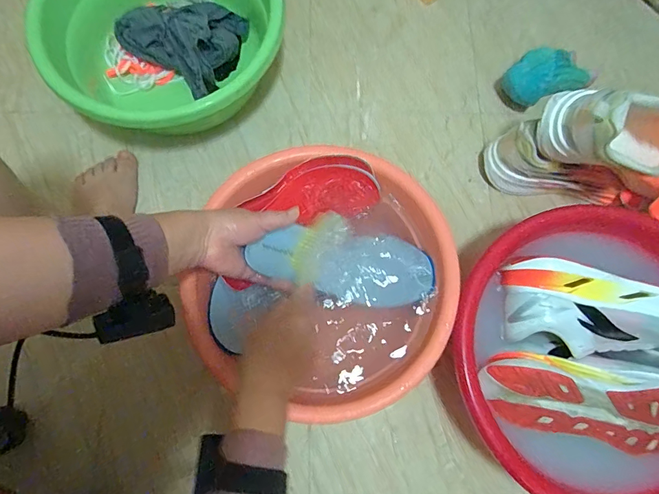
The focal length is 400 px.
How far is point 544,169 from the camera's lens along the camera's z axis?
1.927 ft

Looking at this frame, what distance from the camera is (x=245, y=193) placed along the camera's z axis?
0.54 meters

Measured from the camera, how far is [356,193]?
1.812 ft

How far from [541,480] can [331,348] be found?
28.1cm

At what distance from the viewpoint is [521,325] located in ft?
1.61

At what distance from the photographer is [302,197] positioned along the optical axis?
0.56m

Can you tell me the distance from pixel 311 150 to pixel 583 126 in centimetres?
33.8

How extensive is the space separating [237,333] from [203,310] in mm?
52

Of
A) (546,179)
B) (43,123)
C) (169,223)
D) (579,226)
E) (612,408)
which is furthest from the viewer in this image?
(43,123)

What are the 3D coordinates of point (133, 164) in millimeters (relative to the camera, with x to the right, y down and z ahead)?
(-325, -137, 665)

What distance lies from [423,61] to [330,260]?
1.414ft

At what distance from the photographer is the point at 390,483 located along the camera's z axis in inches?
21.96

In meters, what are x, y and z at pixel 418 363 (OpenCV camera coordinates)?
(0.106, 0.139, 0.480)

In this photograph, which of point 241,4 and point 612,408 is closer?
point 612,408

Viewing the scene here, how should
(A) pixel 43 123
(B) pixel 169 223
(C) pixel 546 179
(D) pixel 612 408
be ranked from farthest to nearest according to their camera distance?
(A) pixel 43 123 → (C) pixel 546 179 → (D) pixel 612 408 → (B) pixel 169 223

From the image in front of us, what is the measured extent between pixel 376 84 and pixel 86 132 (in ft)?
1.64

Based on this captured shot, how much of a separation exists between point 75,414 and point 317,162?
48.4 centimetres

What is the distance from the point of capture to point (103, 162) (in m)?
0.66

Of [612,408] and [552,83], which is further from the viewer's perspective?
[552,83]

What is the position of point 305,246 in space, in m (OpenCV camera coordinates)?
(-0.031, 0.000, 0.525)

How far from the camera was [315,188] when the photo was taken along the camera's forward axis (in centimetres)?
55.3

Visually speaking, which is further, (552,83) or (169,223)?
(552,83)

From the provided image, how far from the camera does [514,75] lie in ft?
2.11
